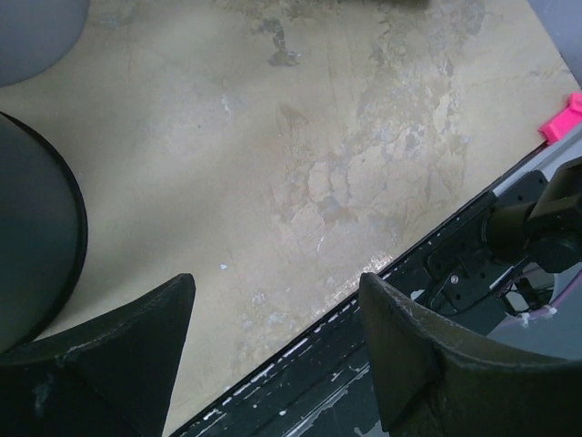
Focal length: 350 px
As far as I can tell, the spot at pixel (512, 181) is 16.9 inches from the camera.
As the crow flies, the spot at pixel (253, 87) to the spot at pixel (448, 73) is 9.5 inches.
In camera coordinates, the spot at pixel (448, 73) has a depth of 16.8 inches.
The z-distance from the camera to the spot at pixel (115, 403) is 3.2 inches.
In camera coordinates, the spot at pixel (354, 183) has a depth of 15.0 inches.
The scene depth at the spot at pixel (349, 388) is 13.8 inches.
